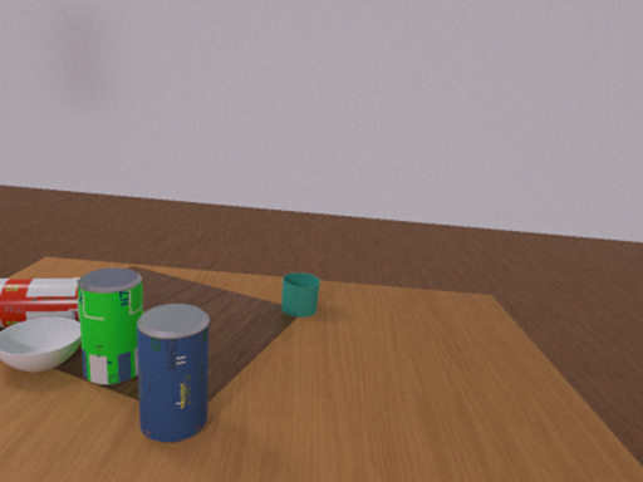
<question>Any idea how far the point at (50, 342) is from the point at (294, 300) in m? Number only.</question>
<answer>0.335</answer>
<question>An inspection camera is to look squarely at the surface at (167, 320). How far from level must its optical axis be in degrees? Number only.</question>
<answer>90</answer>
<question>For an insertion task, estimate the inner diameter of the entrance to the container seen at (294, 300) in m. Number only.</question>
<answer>0.058</answer>
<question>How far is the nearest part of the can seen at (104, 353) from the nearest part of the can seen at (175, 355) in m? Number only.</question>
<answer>0.060</answer>
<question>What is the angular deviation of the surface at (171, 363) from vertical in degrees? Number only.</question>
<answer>0</answer>
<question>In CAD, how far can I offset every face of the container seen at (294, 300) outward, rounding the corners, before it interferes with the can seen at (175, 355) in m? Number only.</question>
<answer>0.251</answer>
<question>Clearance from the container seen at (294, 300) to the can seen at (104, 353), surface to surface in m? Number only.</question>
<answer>0.236</answer>
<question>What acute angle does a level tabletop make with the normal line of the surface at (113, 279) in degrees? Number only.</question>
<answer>90</answer>
